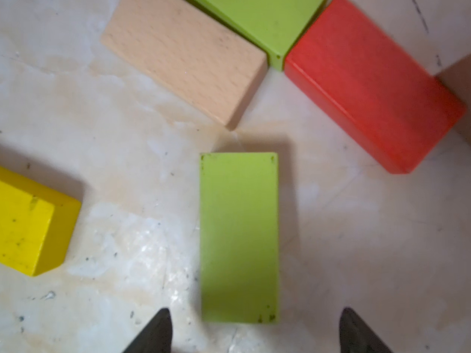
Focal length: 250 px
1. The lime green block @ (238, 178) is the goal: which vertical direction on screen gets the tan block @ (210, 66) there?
down
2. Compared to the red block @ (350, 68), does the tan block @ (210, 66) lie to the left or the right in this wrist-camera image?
left
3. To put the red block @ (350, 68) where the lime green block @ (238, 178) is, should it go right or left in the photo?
left
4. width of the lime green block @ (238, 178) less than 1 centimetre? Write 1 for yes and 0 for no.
0
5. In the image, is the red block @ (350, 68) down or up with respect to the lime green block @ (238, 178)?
up
